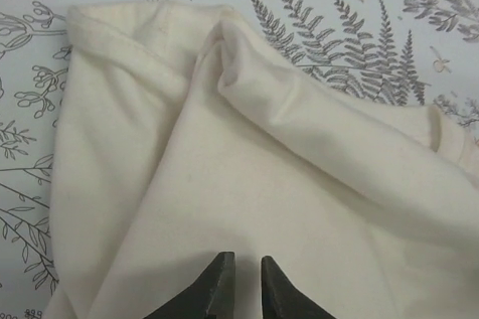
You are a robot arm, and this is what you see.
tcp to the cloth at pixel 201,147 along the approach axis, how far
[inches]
The gripper's remaining advance to be level with the cloth at pixel 201,147 is 1.6 inches.
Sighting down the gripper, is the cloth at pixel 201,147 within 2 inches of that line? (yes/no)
yes
